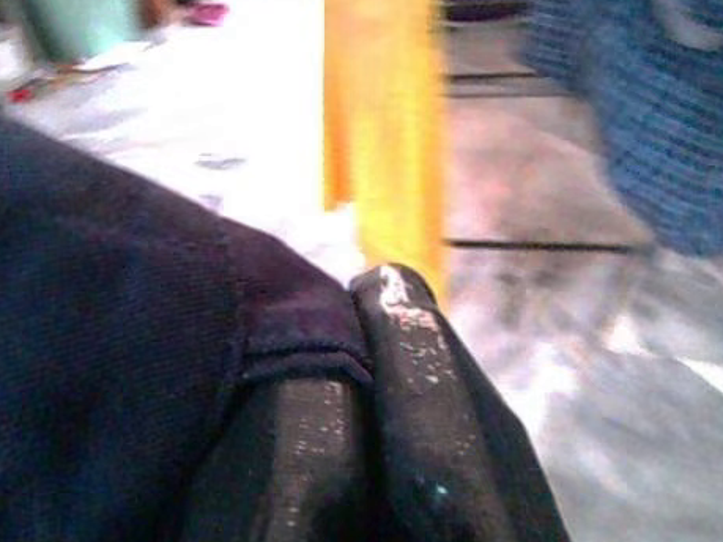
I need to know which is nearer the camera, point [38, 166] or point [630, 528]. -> point [38, 166]
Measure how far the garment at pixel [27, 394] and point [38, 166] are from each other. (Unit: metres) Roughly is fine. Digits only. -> 0.02
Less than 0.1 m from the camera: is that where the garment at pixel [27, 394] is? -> Yes.
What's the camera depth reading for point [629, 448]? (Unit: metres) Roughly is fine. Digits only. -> 0.92
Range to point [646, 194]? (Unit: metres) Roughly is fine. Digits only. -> 0.71
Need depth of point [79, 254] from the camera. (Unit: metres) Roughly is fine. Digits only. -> 0.06
